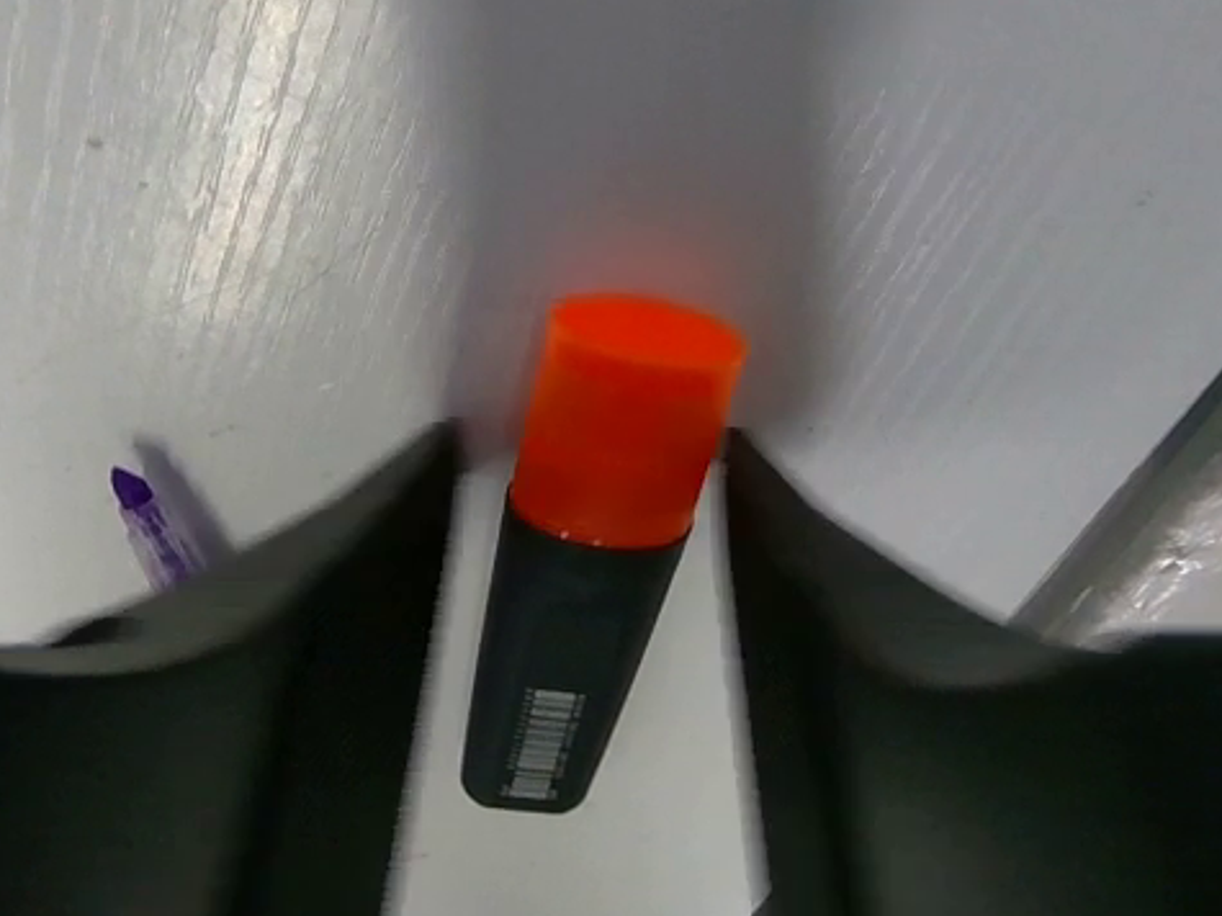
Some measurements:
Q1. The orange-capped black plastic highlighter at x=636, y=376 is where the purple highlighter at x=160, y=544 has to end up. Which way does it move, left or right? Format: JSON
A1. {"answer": "right"}

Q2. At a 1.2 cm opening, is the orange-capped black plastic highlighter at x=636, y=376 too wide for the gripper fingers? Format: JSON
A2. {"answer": true}

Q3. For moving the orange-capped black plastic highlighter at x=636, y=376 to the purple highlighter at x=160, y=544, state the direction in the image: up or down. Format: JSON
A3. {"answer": "down"}

